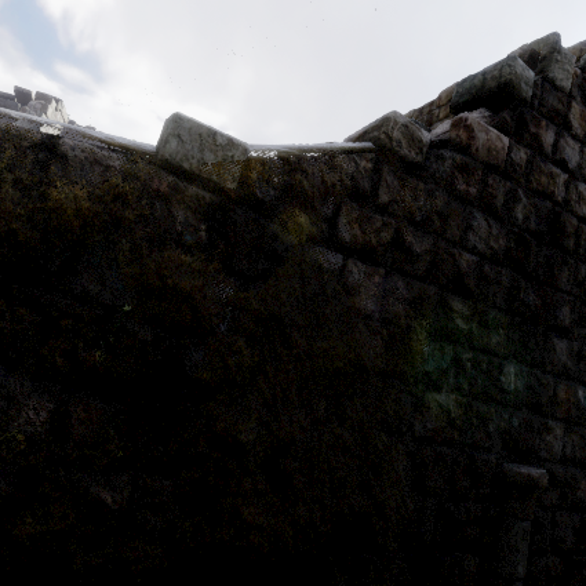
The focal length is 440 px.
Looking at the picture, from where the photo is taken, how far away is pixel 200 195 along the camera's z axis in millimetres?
2904

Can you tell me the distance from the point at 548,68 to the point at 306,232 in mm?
3328

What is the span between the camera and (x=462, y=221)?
380 centimetres

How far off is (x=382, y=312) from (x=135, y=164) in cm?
205

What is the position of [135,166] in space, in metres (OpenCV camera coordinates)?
(-0.96, -0.79, 2.75)

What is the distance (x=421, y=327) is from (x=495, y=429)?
1.32 metres

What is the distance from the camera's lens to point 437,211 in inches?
145

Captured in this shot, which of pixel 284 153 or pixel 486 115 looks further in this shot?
pixel 486 115

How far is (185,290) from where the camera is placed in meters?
2.84

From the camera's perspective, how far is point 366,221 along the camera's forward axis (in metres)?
3.38

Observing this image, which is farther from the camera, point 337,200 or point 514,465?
point 514,465

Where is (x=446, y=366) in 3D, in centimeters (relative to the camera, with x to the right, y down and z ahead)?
(132, 62, 375)

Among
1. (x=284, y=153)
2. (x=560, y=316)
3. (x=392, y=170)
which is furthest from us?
(x=560, y=316)

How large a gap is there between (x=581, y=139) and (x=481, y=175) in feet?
5.09

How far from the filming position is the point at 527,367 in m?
4.17

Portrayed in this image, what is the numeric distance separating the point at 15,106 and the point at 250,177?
2101cm

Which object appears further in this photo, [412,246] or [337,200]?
[412,246]

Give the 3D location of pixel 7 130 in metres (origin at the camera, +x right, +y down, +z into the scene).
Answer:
(-1.53, -0.89, 2.47)

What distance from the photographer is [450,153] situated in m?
3.73

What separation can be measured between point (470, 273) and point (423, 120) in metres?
8.14

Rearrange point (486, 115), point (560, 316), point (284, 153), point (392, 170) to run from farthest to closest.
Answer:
1. point (560, 316)
2. point (486, 115)
3. point (392, 170)
4. point (284, 153)

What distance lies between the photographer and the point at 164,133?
282 centimetres

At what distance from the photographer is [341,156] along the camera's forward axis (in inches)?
130
